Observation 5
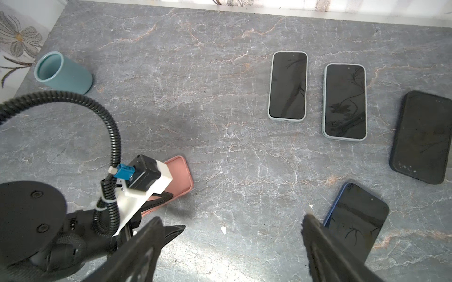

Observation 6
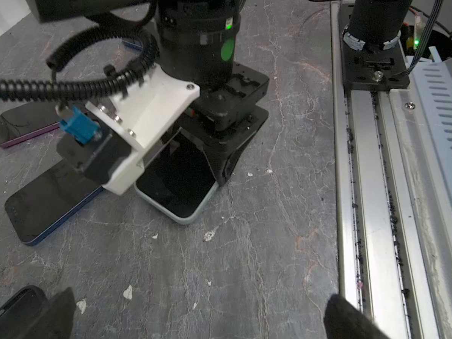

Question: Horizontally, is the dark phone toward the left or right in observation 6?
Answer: left

